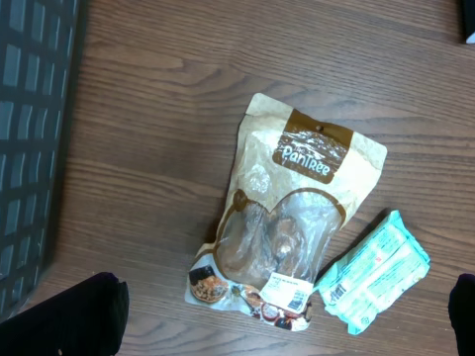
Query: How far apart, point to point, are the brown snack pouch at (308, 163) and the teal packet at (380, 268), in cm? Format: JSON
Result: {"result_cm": 13.6}
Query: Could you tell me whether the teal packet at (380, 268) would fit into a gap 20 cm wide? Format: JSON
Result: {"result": true}
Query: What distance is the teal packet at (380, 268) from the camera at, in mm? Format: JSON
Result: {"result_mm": 341}
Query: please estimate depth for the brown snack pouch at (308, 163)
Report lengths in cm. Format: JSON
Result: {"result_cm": 33.3}
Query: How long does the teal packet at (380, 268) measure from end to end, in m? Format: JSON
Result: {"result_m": 0.121}
